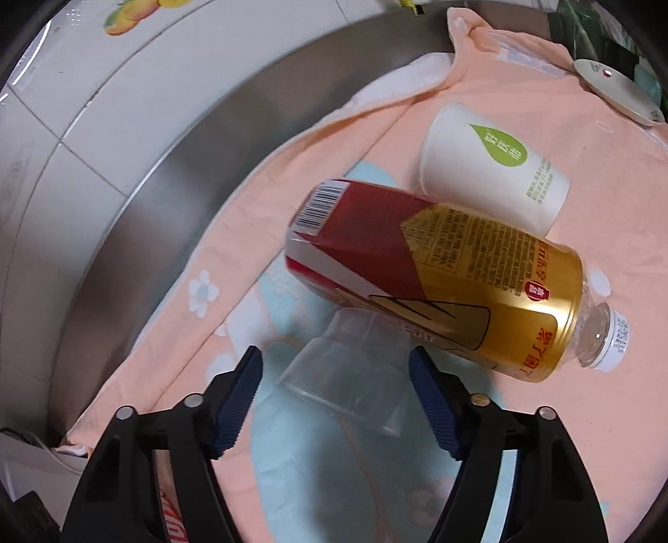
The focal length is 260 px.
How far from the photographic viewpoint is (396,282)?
0.10 m

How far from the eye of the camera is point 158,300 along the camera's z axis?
241mm

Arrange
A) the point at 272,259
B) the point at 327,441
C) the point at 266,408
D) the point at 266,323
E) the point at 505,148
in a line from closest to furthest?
the point at 505,148, the point at 327,441, the point at 266,408, the point at 266,323, the point at 272,259

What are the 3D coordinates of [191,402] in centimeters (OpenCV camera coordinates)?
(-4.9, 4.0, 7.1)

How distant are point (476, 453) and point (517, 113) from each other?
0.985 feet

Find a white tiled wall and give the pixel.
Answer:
(104, 96)

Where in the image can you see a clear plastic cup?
(350, 368)

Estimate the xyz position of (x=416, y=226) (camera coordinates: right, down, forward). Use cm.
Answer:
(3.3, -2.3, 9.8)

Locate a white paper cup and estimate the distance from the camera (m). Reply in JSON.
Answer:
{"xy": [493, 166], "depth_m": 0.101}

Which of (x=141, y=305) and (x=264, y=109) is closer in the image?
(x=264, y=109)

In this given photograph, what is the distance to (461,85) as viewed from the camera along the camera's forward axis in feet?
0.72

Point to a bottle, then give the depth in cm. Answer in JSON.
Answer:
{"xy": [442, 292], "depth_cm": 8.7}

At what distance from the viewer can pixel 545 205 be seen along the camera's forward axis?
9.1cm

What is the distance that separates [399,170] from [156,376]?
0.31 meters

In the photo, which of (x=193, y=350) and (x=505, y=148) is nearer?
(x=505, y=148)

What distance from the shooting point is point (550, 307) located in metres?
0.07

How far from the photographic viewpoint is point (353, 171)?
224 mm

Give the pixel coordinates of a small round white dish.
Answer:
(617,90)

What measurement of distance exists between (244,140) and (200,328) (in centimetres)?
18.3

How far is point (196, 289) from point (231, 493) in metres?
0.18

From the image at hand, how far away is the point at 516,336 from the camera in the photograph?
2.88 inches

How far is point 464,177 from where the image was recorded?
0.11 meters
